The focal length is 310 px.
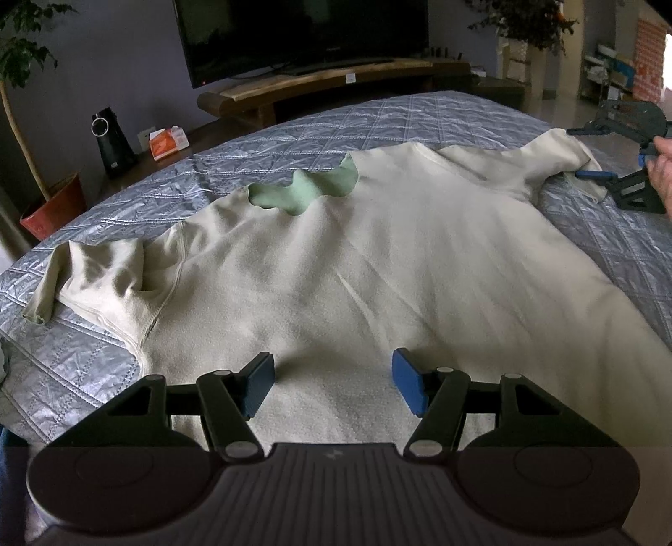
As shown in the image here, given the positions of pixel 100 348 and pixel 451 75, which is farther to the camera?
pixel 451 75

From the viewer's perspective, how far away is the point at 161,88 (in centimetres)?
91.9

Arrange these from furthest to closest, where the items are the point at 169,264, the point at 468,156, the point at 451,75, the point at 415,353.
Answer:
the point at 451,75
the point at 468,156
the point at 169,264
the point at 415,353

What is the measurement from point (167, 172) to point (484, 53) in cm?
225.7

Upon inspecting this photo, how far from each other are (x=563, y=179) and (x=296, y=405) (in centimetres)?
37.2

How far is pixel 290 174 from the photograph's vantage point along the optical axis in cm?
33.0

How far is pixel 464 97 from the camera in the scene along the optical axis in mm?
565

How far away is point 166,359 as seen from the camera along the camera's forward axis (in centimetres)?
16.8

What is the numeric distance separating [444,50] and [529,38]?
763 millimetres

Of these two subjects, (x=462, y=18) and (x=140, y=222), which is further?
(x=462, y=18)

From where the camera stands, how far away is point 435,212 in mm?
247

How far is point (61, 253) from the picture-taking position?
0.263 meters

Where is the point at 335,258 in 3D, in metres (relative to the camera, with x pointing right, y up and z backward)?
(0.001, 0.014, -0.216)

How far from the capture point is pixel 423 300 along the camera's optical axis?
0.187m

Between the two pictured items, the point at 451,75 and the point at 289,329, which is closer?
the point at 289,329

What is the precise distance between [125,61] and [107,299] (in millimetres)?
1127

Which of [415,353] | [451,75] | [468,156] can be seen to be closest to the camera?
[415,353]

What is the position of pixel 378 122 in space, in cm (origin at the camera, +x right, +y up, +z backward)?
(6.5, 22.9, -43.9)

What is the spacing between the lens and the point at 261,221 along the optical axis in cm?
25.2

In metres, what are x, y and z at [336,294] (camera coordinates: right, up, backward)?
(0.001, -0.009, -0.194)

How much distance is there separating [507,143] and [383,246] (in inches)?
12.03

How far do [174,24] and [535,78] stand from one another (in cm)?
235.8

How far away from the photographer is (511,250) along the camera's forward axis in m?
0.211
